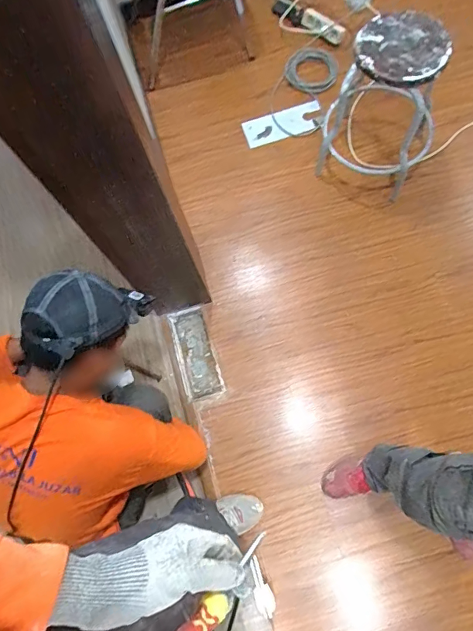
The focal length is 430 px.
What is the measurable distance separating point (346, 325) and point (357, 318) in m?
0.045

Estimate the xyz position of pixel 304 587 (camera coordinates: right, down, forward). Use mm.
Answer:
(203, 809, 1286)

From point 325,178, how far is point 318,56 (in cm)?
58.2

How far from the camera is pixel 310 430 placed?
139.1 cm

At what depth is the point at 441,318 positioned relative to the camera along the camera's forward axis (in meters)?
1.484

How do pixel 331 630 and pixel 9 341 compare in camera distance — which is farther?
pixel 331 630

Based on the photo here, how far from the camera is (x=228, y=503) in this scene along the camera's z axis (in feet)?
4.301

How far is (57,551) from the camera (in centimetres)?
36.1

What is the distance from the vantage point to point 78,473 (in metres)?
0.863

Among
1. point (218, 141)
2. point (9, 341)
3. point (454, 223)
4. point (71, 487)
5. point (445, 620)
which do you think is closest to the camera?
point (71, 487)

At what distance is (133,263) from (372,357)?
2.804 feet

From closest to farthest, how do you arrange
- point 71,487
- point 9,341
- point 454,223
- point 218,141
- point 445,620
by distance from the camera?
point 71,487 < point 9,341 < point 445,620 < point 454,223 < point 218,141

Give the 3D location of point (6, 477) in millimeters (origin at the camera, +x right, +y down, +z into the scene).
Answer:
(-452, 320, 850)

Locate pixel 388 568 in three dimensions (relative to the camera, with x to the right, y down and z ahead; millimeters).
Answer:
(445, 740, 1266)

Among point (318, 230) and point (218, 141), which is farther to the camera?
point (218, 141)

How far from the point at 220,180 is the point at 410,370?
3.276 feet

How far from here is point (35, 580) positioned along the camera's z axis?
34.3 cm

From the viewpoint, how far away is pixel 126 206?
1.232m

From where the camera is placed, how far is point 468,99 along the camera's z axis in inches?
68.18

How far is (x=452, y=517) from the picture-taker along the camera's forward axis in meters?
0.730

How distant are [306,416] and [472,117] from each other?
133.5 centimetres

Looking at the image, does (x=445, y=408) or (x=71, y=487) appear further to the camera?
(x=445, y=408)

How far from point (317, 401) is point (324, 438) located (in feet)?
0.395
